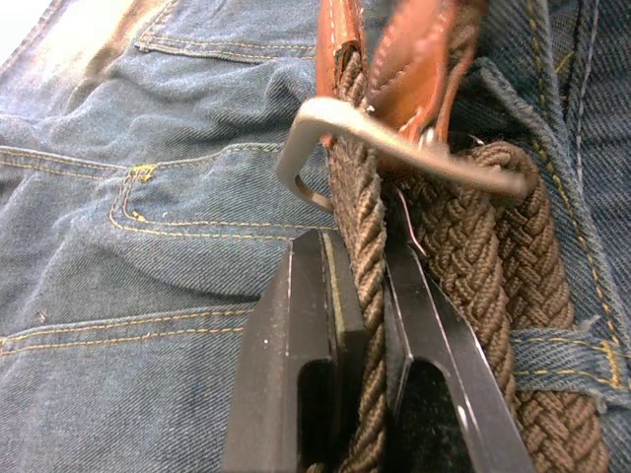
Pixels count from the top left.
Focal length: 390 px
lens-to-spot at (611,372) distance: 8 cm
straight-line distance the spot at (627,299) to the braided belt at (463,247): 5 cm
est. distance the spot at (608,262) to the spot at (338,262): 7 cm
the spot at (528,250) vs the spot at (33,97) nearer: the spot at (528,250)
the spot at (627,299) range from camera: 9 cm
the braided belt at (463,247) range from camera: 8 cm
